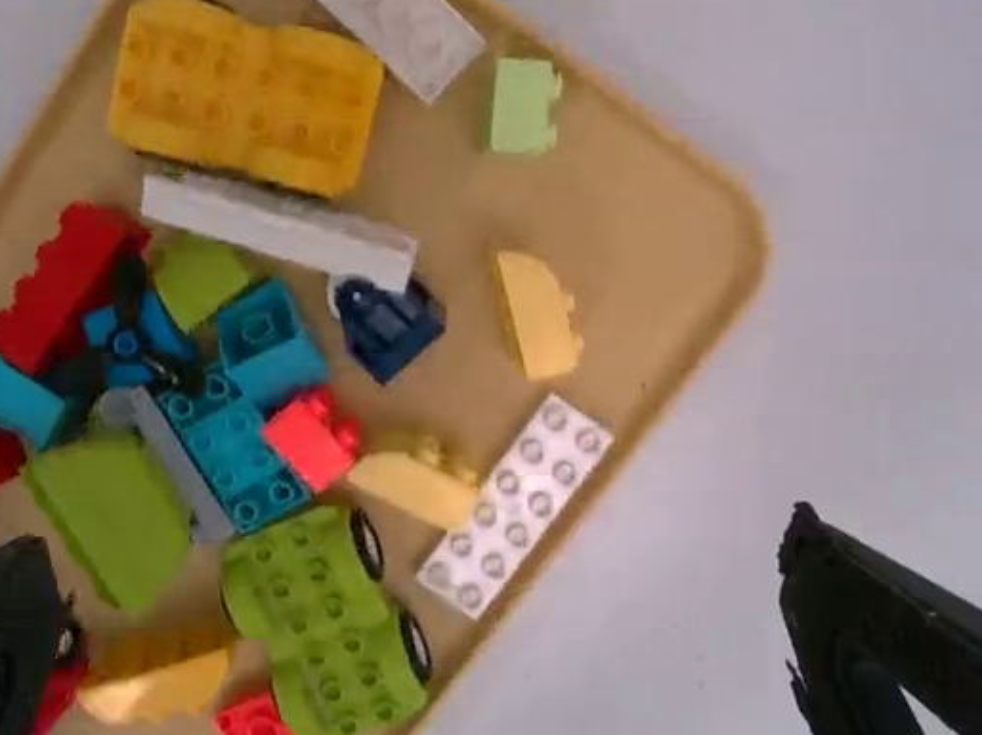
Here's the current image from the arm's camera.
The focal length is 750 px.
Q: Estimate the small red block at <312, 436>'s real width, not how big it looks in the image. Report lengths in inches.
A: The real-world width of the small red block at <312, 436> is close to 1.3 in.
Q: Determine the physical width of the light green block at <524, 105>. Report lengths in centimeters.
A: The light green block at <524, 105> is roughly 2.1 cm across.
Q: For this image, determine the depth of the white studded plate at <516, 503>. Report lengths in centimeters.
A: The depth of the white studded plate at <516, 503> is 30.5 cm.
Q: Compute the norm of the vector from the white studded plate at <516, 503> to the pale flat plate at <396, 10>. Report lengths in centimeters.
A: The segment joining the white studded plate at <516, 503> and the pale flat plate at <396, 10> has a length of 19.9 cm.
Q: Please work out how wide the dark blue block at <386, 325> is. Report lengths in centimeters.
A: The dark blue block at <386, 325> is roughly 3.7 cm across.
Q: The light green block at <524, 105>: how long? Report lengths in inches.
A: The object referred to as the light green block at <524, 105> is roughly 1.3 in long.
